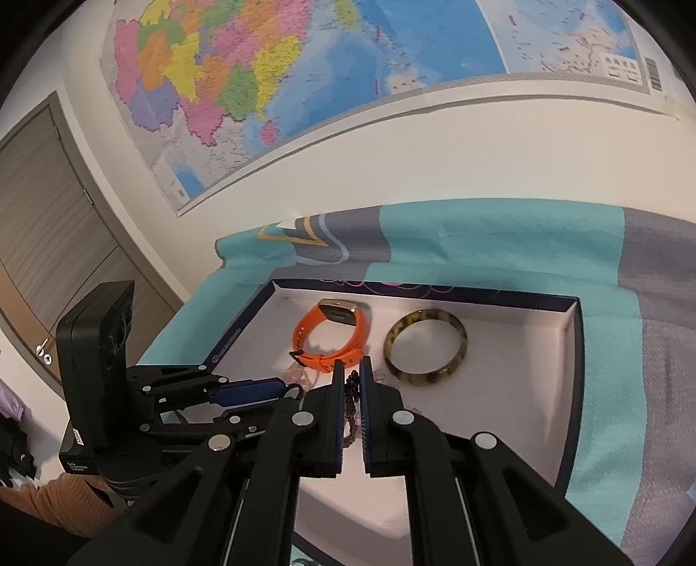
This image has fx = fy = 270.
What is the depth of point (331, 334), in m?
0.236
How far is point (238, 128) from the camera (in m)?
0.292
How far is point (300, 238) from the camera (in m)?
0.381
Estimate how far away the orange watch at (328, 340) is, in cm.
22.3
